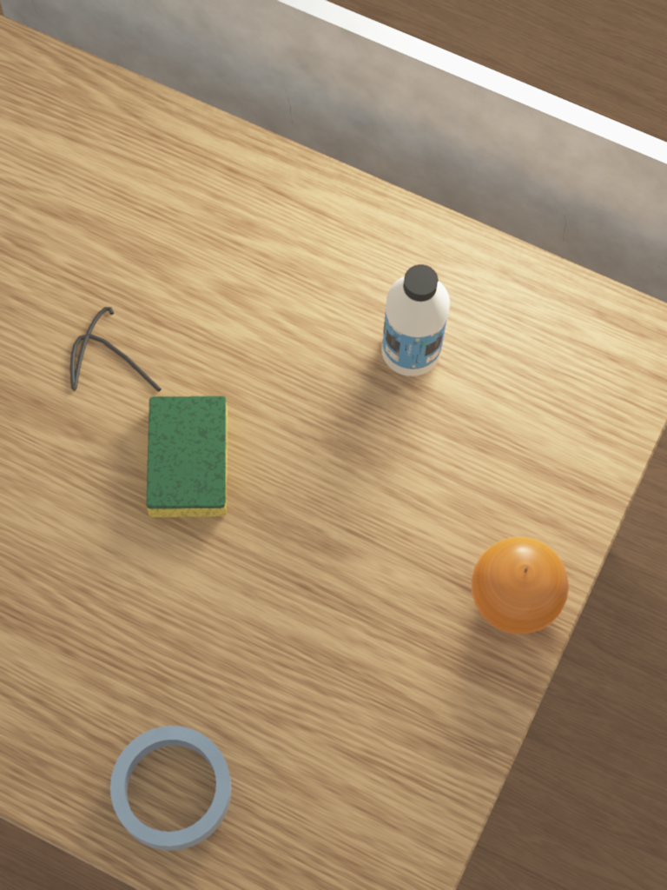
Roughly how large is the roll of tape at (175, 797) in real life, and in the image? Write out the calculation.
True size: about 10.0 cm
Edges: (144, 734), (198, 842)
Size in the image = sqrt((198 - 144)^2 + (842 - 734)^2) = 121 px
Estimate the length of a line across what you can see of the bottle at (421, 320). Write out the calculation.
True size: about 5.4 cm
Edges: (385, 316), (445, 323)
Size in the image = sqrt((445 - 385)^2 + (323 - 316)^2) = 60 px
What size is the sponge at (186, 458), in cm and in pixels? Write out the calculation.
True size: about 11.1 cm
Edges: (186, 516), (187, 396)
Size in the image = sqrt((187 - 186)^2 + (516 - 396)^2) = 120 px
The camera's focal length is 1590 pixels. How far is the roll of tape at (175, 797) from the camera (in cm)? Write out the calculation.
Distance = focal length * true size / size in the image = 1590 * 10.0 / 121 = 131.4 cm
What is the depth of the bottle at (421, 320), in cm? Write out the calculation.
Distance = focal length * true size / size in the image = 1590 * 5.4 / 60 = 143.1 cm
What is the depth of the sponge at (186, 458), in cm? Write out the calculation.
Distance = focal length * true size / size in the image = 1590 * 11.1 / 120 = 147.1 cm
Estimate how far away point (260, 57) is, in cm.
160.4
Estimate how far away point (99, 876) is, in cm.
211.5
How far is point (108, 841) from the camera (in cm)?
132.5
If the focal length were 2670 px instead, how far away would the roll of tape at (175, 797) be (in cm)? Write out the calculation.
Distance = focal length * true size / size in the image = 2670 * 10.0 / 121 = 220.7 cm
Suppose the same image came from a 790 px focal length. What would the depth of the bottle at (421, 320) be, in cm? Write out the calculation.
Distance = focal length * true size / size in the image = 790 * 5.4 / 60 = 71.1 cm
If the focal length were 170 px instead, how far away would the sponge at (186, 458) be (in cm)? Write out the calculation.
Distance = focal length * true size / size in the image = 170 * 11.1 / 120 = 15.7 cm
